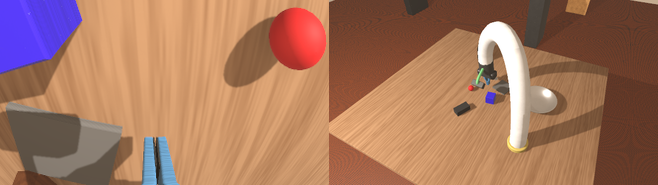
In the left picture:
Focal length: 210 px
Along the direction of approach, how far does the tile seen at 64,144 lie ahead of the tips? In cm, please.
2.4cm

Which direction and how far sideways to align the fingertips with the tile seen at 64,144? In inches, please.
Left by 2.5in

